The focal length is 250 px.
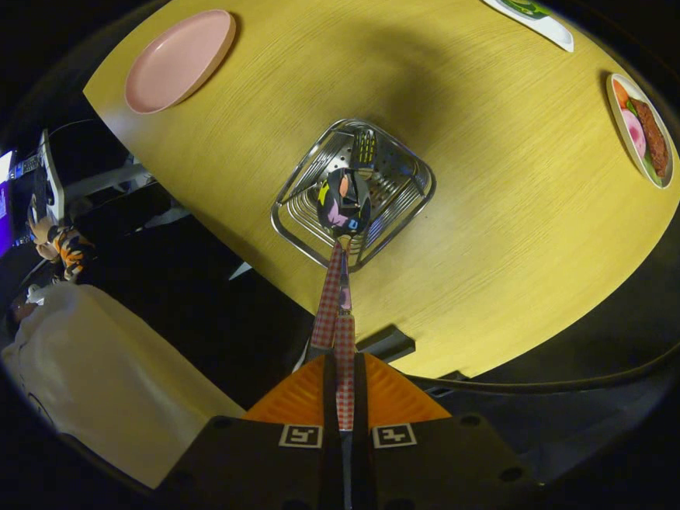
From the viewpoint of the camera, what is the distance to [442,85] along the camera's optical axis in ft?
0.56

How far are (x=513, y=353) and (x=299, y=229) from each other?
0.38 metres

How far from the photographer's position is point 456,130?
0.19m

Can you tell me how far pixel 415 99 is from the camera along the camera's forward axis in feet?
0.60

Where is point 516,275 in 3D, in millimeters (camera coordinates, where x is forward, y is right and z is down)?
(246, 206, 26)

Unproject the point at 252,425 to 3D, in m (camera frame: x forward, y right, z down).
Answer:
(0.062, -0.030, 0.064)

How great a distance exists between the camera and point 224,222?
0.912 feet

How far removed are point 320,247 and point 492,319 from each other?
244 mm

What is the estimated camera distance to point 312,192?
0.796 ft

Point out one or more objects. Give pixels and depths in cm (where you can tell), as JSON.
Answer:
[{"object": "fork", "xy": [363, 150]}, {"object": "yellow wooden table", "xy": [505, 202], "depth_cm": 21.2}, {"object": "spoon", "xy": [341, 265]}, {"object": "pink plate", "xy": [178, 60]}, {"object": "wire cutlery holder", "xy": [415, 195]}, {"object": "small striped toy", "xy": [66, 249]}]

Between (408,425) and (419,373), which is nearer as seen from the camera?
(408,425)

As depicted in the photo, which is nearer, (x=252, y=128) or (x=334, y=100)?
(x=334, y=100)

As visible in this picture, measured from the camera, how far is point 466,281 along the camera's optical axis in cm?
26.1

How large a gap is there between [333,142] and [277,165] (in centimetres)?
6.3

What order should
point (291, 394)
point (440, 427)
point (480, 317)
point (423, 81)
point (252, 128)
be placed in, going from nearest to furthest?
point (440, 427)
point (291, 394)
point (423, 81)
point (252, 128)
point (480, 317)

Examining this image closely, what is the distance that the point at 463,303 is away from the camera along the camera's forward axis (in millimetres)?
274

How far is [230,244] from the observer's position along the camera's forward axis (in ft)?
0.95

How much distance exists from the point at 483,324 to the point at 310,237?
0.25 meters
